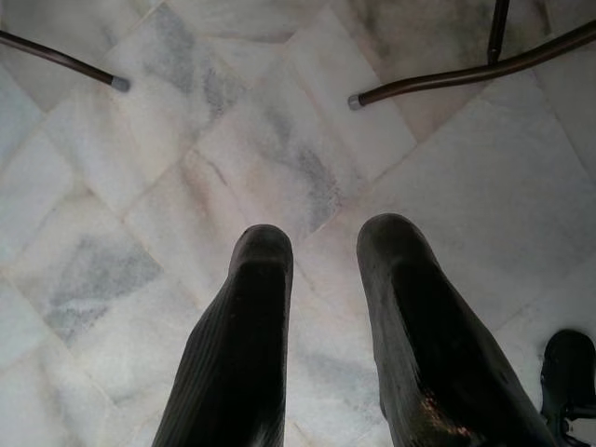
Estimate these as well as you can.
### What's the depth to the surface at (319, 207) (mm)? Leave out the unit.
644

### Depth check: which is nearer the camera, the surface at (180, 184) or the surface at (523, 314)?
surface at (523, 314)

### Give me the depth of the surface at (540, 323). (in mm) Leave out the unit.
564

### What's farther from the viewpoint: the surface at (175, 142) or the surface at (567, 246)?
surface at (175, 142)

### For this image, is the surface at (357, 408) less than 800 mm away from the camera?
yep

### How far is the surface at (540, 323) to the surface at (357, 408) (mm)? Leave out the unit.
309

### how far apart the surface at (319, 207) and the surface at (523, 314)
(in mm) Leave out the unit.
355

